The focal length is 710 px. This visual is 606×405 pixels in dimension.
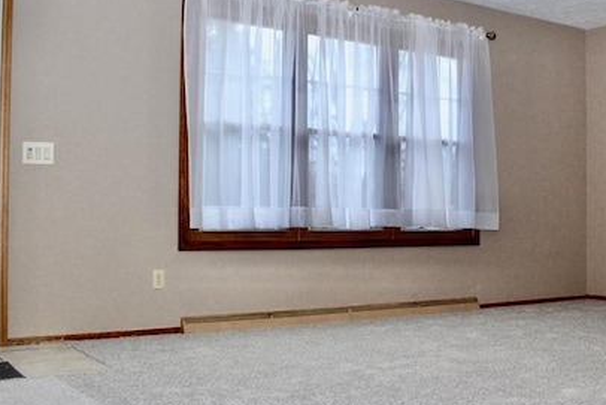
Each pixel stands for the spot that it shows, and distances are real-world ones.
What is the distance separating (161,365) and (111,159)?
141cm

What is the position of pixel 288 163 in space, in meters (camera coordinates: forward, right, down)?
(4.50, -0.09, -0.24)

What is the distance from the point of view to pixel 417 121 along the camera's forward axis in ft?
16.6

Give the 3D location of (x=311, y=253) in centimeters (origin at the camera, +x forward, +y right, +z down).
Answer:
(481, 6, 34)

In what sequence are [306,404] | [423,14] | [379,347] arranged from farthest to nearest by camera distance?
[423,14] > [379,347] > [306,404]

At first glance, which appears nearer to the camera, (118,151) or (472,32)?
(118,151)

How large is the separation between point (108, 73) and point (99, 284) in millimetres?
1204

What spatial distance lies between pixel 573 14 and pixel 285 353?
393cm

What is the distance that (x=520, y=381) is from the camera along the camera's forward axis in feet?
9.39

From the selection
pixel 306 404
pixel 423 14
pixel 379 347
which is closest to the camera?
pixel 306 404

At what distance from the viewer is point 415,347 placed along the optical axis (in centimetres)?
372

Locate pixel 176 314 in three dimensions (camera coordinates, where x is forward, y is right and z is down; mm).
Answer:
(4360, -754, 676)

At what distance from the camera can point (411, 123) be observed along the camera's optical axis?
503 cm

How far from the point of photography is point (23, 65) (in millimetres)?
3999

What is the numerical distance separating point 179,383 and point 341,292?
2117mm

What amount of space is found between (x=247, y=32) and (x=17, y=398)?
259cm

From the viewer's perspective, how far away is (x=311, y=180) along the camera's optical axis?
4613 millimetres

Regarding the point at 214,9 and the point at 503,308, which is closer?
the point at 214,9

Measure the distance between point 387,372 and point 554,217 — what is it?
3.45 metres

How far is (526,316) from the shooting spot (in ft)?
16.3

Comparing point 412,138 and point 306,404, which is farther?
point 412,138

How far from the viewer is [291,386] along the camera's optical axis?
2.86 metres

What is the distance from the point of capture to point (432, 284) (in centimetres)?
530
